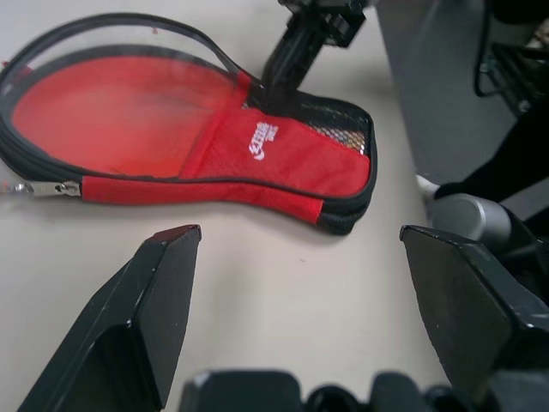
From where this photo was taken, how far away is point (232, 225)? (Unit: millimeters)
207 millimeters
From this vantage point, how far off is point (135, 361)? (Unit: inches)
2.4 inches
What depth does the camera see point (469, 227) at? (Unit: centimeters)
42.3 centimeters
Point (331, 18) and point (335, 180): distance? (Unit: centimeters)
11.6 centimeters
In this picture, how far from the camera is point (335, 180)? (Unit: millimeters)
221 millimeters
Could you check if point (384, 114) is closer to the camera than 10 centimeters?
no
